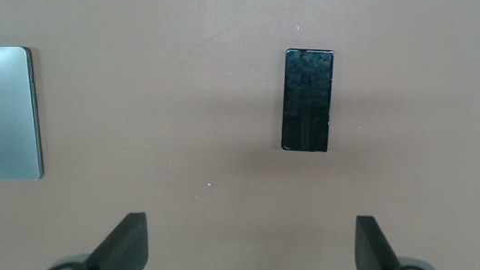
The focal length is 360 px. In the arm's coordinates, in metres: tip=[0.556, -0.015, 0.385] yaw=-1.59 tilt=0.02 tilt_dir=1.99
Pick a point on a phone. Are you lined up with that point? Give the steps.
Phone: at (309, 66)
Where the gripper would land: (272, 102)
Error right in the picture ≈ 0.055 m
Error up in the picture ≈ 0.056 m
Picture right, in the arm's axes = (cos(yaw), sin(yaw)) = (cos(-1.59), sin(-1.59)) = (-0.019, -1.000)
Picture up, in the arm's axes = (-sin(yaw), cos(yaw)) = (1.000, -0.019)
Move = error right · picture right + error up · picture up = 0.055 · (-0.019, -1.000) + 0.056 · (1.000, -0.019) = (0.055, -0.056) m
Target = tip + move = (0.556, -0.015) + (0.055, -0.056) = (0.611, -0.071) m
Length of the move = √(0.055² + (-0.056)²) = 0.078 m
Lined up (within 0.02 m)? 0.078 ≥ 0.02, so no
